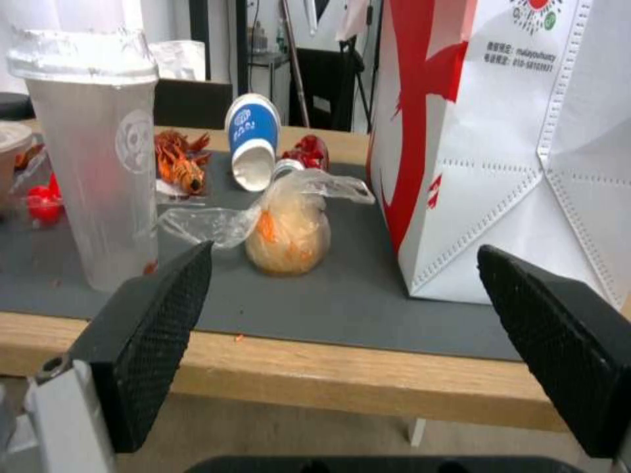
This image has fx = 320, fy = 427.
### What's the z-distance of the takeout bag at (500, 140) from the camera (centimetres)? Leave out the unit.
23.8

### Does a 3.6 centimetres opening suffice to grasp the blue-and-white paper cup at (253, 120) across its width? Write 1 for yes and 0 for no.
0

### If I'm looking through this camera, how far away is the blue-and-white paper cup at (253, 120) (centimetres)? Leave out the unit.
48.0

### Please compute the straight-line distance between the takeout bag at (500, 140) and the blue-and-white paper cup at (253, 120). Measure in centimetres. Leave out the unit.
34.4

